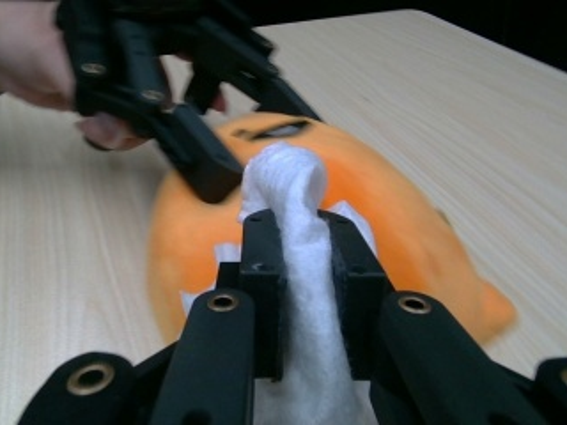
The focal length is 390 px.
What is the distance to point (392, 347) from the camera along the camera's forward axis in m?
0.063

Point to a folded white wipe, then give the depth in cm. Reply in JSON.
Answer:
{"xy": [284, 186], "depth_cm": 10.2}

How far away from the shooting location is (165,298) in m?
0.112

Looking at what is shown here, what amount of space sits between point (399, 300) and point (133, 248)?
0.627 feet

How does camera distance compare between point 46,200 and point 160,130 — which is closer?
point 160,130

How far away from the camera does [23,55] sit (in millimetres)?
194

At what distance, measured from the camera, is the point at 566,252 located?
252 mm

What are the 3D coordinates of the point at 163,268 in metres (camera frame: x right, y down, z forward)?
(-0.036, 0.017, 0.114)

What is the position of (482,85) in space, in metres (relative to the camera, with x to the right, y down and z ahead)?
(0.213, -0.136, 0.427)

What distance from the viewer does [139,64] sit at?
0.493ft

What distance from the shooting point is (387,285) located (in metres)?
0.076

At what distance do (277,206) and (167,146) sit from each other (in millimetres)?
64

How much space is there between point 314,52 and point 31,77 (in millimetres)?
343

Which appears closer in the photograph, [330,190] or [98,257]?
[330,190]

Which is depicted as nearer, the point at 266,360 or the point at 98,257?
the point at 266,360

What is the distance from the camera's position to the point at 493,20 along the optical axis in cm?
137.8

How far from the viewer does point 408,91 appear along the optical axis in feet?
1.336

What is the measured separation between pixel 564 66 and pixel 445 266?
1.642 m
